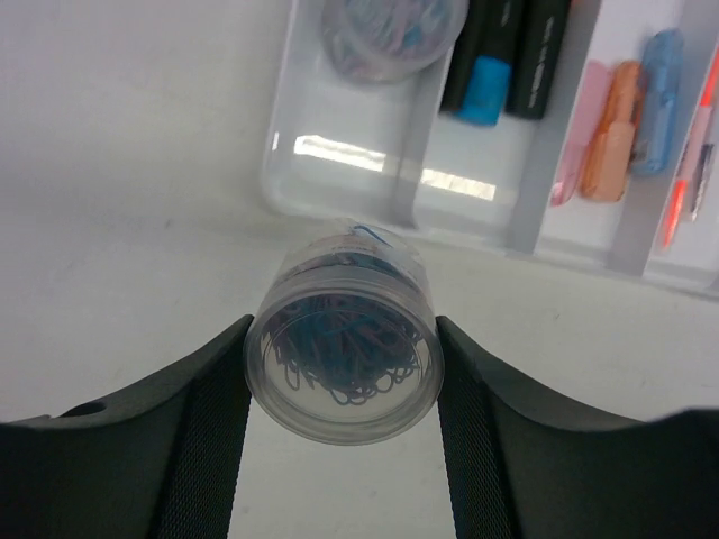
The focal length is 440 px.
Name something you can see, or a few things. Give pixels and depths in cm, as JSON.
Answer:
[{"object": "pale table", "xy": [112, 281], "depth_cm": 23.6}, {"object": "shallow white compartment tray", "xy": [337, 185], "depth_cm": 25.0}]

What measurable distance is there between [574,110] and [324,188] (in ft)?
0.478

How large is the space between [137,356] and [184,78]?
0.154 metres

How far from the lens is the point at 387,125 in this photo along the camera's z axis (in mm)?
248

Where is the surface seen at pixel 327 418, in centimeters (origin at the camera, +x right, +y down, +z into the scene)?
(-1.1, 4.3, 12.8)

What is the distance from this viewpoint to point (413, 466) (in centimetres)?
30.4

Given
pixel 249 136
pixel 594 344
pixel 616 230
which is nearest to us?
pixel 249 136

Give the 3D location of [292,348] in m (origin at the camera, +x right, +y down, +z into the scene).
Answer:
(-0.021, 0.021, 0.122)

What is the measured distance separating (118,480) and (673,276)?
1.192 feet

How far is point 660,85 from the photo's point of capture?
0.857ft

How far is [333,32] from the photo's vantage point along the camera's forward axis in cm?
21.7

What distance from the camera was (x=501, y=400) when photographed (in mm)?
78

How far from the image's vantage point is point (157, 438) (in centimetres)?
7.2

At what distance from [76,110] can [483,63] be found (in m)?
0.212

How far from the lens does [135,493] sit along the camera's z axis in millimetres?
65

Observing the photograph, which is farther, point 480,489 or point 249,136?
point 249,136

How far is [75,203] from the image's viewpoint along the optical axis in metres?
0.224

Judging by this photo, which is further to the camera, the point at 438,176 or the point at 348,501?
the point at 348,501
